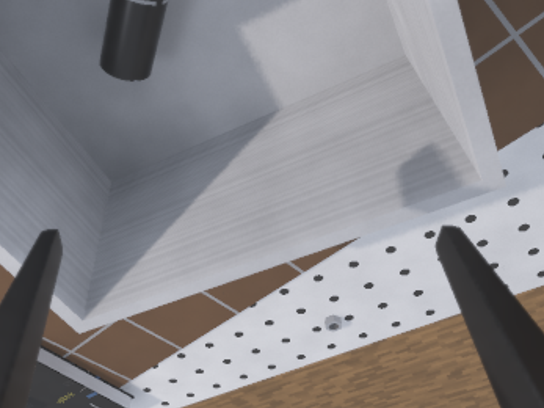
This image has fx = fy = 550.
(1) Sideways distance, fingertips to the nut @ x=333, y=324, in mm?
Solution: 71 mm right
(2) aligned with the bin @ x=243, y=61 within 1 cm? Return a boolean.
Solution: false
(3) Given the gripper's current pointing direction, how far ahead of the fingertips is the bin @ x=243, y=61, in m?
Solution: about 0.121 m
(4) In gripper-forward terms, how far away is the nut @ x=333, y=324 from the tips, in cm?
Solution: about 12.5 cm
